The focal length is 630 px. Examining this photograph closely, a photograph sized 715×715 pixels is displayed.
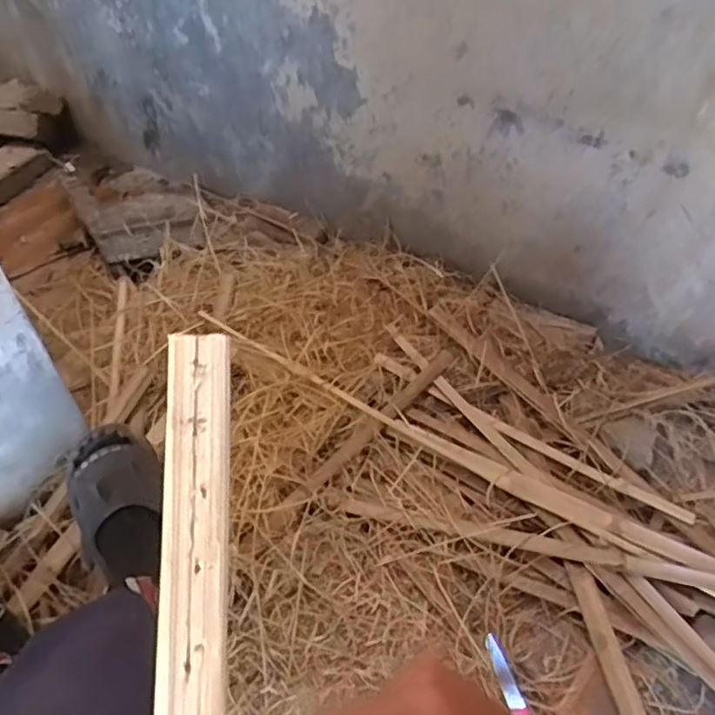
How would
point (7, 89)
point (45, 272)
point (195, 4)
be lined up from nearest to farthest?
point (195, 4)
point (45, 272)
point (7, 89)

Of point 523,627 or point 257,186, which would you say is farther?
point 257,186

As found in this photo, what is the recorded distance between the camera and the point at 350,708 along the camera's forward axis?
29.0 cm

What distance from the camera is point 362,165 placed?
1.279 m

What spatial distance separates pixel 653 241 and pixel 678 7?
15.03 inches

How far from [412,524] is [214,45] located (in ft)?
3.317

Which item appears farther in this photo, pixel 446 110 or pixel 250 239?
pixel 250 239

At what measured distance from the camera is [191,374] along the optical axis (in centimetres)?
31.6

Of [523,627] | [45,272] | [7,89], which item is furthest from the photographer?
[7,89]

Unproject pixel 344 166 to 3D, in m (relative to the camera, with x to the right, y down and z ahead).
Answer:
(-0.028, -0.391, 1.300)

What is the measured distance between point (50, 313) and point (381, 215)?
71.4cm

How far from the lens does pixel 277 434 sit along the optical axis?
1001mm

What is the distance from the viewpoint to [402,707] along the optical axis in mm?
293

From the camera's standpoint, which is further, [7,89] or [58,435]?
[7,89]

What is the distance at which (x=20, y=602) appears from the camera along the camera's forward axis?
0.829 meters

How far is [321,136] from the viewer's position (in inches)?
50.66

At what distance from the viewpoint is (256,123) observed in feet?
4.495

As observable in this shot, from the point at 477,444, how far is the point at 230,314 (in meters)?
0.516

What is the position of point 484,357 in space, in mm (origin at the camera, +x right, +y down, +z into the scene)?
(228, 1, 1137)

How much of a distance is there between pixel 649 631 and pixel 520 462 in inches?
11.41

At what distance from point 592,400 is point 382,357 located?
382mm

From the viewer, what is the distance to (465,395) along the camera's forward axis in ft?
3.712

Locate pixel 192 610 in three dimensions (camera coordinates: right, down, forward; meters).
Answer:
(-0.074, 0.113, 0.284)
